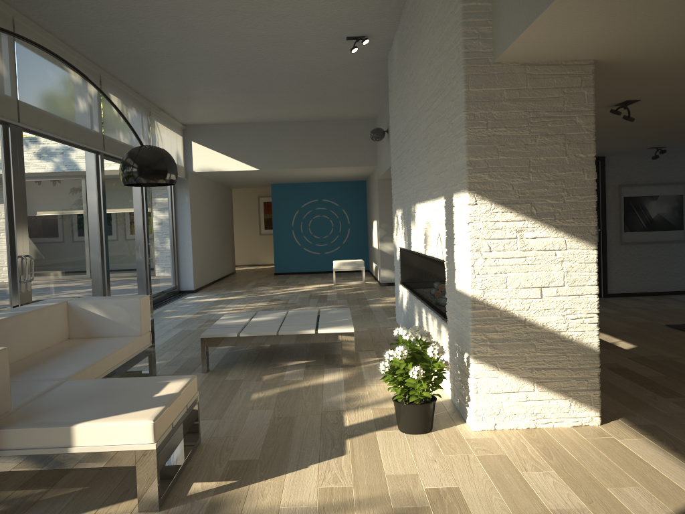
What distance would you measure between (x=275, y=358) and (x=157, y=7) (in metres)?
3.18

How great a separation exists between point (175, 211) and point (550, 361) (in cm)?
874

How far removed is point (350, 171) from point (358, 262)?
1832 mm

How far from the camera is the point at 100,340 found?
4.25 metres

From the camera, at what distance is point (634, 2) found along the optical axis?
2306mm

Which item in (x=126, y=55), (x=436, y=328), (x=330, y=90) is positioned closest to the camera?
(x=436, y=328)

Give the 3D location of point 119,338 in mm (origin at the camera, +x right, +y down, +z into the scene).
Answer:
(-1609, 646, 4279)

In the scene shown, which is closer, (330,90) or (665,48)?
(665,48)

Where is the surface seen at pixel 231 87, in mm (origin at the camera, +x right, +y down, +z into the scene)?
(-1495, -2187, 8011)

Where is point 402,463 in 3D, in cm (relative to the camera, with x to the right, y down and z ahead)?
(28, 101, 279)

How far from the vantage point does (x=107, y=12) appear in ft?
16.9

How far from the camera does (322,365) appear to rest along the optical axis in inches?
191

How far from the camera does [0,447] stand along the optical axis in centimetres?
238

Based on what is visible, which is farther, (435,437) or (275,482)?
(435,437)

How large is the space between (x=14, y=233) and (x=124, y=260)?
2940 mm

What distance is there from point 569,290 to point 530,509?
1268 millimetres

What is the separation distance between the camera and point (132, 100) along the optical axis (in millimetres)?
7953

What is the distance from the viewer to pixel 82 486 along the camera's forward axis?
266 centimetres

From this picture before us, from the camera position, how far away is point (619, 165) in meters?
8.18

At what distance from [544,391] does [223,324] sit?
292 cm

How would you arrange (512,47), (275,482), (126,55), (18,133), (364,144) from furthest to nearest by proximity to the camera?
(364,144)
(126,55)
(18,133)
(512,47)
(275,482)

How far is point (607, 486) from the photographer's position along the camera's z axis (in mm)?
2481

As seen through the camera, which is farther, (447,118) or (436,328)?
(436,328)
